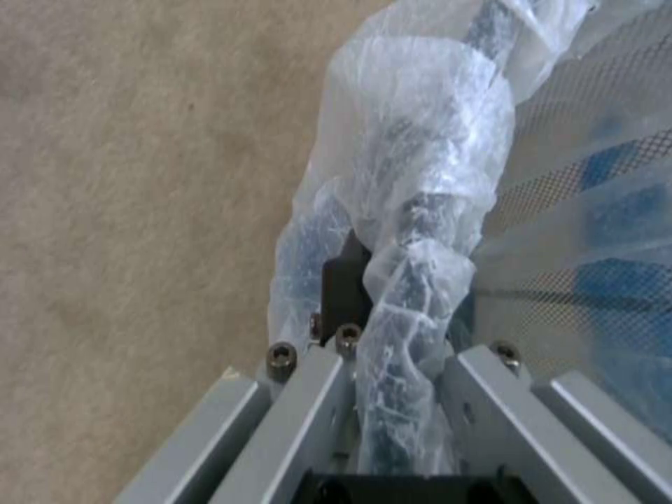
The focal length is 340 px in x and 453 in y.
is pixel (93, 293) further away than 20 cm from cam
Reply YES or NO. YES.
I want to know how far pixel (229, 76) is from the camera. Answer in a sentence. The depth is 36.6 cm.
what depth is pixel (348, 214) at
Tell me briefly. 14.0 cm, roughly.
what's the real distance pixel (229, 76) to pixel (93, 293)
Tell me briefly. About 21.7 cm, straight-line.
